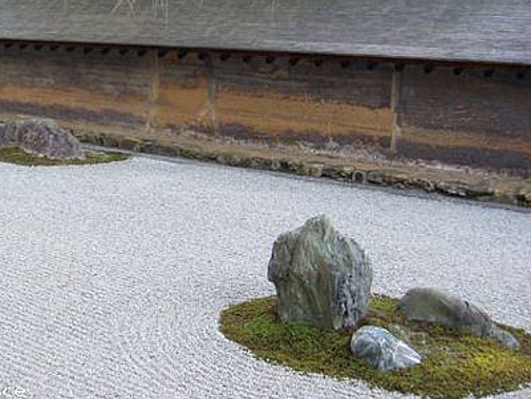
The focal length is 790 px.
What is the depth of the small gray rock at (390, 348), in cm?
321.5
